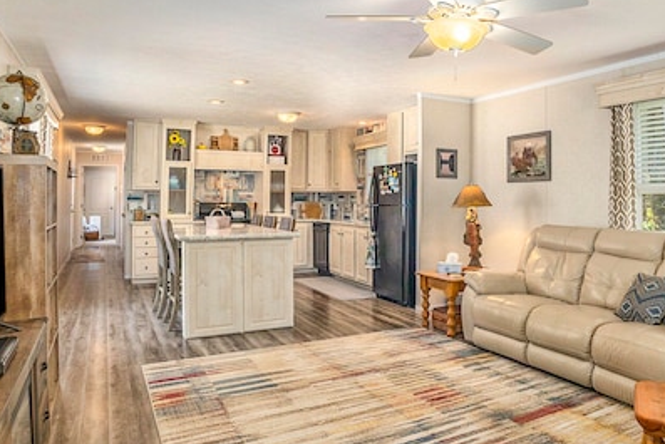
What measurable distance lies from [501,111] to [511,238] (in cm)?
144

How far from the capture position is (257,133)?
9027 millimetres

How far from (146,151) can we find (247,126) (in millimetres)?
1565

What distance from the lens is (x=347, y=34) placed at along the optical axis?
3.73 metres

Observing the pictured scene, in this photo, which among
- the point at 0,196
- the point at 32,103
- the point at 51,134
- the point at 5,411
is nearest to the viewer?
the point at 5,411

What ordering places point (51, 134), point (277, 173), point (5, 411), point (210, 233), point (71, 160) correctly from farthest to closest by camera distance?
point (71, 160), point (277, 173), point (51, 134), point (210, 233), point (5, 411)

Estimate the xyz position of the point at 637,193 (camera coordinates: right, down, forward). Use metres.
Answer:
(2.60, -0.24, 4.13)

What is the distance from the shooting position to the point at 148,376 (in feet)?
13.2

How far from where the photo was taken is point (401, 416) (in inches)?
122

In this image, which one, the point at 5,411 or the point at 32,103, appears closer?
the point at 5,411

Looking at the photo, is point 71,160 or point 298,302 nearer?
point 298,302

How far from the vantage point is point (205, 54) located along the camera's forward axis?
14.6 feet

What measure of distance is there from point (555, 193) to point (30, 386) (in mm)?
4378

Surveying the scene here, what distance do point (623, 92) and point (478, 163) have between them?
2.16m

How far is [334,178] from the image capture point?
9253 mm

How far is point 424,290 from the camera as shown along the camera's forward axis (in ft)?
16.9

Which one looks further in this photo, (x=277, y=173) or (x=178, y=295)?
(x=277, y=173)

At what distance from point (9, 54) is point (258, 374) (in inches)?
121

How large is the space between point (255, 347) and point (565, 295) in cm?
264

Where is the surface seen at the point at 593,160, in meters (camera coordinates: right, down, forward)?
(2.42, -0.57, 4.51)

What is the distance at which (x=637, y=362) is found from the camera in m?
2.90

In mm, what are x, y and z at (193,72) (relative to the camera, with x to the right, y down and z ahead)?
(-1287, -1422, 5135)

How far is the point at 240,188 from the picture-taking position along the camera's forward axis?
29.5ft
